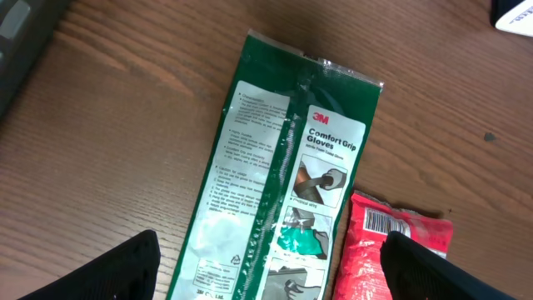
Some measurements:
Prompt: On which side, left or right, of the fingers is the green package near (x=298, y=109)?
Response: right

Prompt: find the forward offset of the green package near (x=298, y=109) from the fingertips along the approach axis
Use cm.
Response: about 16.8 centimetres

